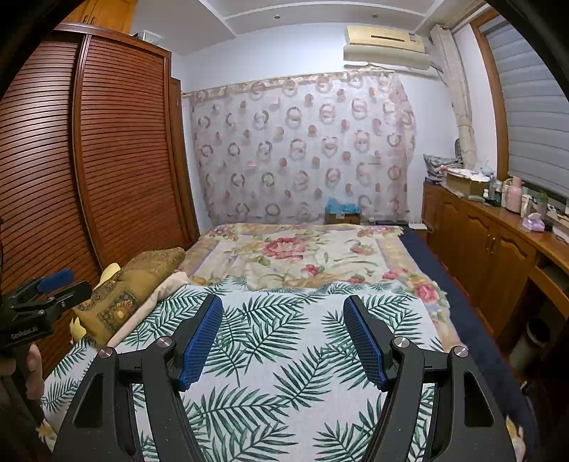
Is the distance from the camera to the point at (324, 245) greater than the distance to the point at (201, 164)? no
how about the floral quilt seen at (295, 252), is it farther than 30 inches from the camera yes
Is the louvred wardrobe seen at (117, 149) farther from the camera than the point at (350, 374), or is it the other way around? louvred wardrobe seen at (117, 149)
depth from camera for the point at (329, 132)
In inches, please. 71.0
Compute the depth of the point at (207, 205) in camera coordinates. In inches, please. 89.2
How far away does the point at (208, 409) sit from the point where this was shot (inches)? 7.2
